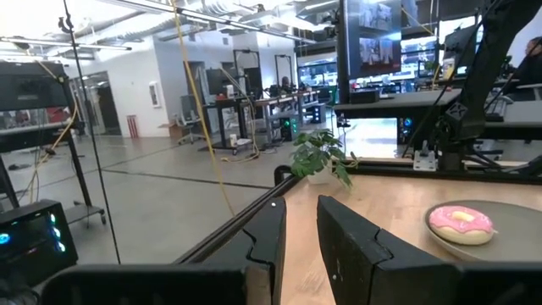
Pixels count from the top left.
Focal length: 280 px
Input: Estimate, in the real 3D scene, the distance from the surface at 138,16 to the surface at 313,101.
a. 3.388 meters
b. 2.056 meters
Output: a
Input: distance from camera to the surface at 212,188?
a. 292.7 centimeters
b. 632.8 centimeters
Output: a
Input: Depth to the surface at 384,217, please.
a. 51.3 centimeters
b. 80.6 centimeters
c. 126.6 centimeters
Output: a
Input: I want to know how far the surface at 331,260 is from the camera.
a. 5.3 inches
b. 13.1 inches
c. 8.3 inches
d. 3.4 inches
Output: d
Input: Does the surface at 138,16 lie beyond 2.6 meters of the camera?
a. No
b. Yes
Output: b
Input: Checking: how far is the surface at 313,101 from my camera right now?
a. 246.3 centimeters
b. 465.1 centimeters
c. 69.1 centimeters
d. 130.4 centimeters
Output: b
